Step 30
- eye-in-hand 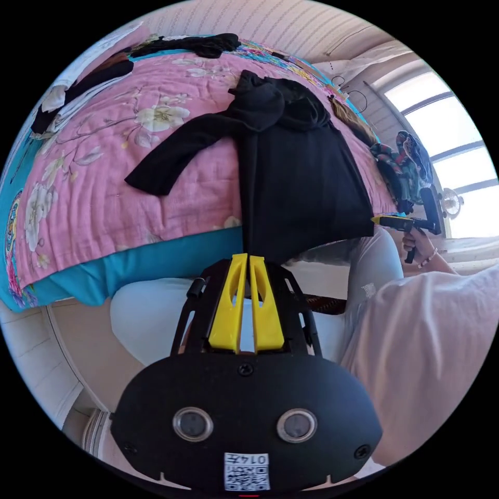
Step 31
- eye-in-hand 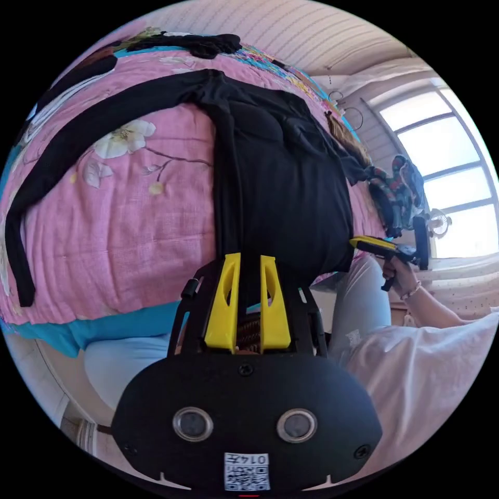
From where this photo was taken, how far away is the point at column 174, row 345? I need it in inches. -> 2.3
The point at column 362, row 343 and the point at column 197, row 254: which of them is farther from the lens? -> point at column 362, row 343
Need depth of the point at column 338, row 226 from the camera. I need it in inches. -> 12.1
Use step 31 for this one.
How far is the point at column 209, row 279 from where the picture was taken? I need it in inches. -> 3.7
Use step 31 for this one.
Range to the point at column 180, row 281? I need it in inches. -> 6.1
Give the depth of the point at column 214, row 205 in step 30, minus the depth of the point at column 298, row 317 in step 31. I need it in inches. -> 5.1
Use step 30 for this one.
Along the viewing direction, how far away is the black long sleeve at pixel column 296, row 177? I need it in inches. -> 9.9
